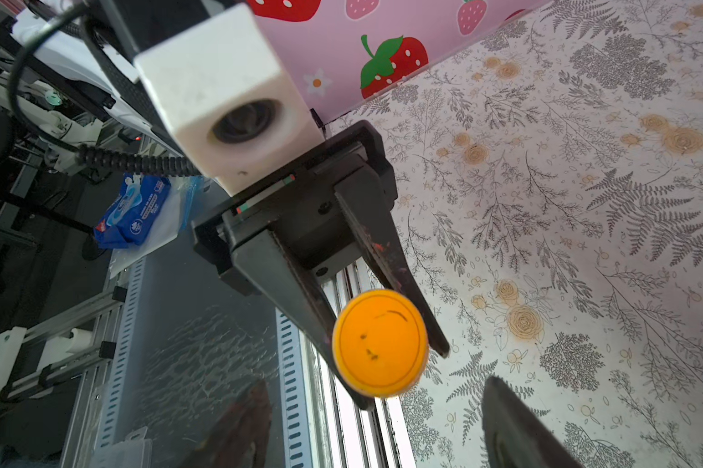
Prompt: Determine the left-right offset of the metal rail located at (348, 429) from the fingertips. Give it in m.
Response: For the metal rail located at (348, 429): 0.035 meters to the left.

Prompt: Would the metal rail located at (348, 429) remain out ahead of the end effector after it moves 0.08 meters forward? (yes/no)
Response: yes

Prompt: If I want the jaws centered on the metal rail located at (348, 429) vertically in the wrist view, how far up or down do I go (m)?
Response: Should be 0.317 meters down.

